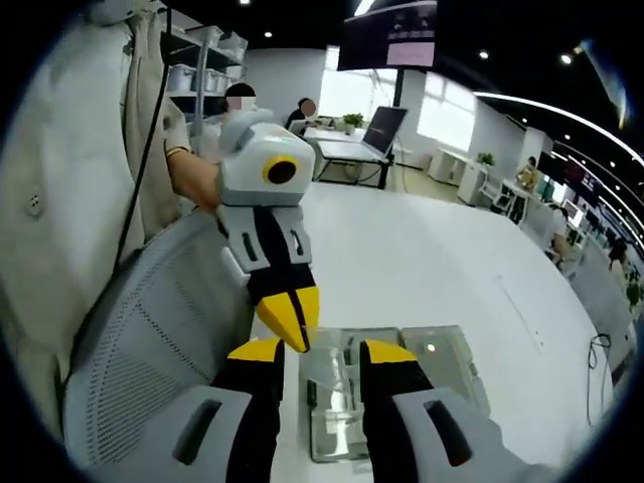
whats closer to the camera the spot at <279, 68> or the box at <433, 362>

the box at <433, 362>

whats closer to the camera the spot at <464, 130> or the spot at <234, 286>

the spot at <234, 286>

whats closer to the camera the spot at <264, 89> or the spot at <205, 223>

the spot at <205, 223>

whats closer to the camera the spot at <322, 321> or the spot at <367, 294>

the spot at <322, 321>

Find the real distance, not the image one, between the box at <433, 362> and the spot at <264, 89>. No need to be exact.

roughly 5.01 metres

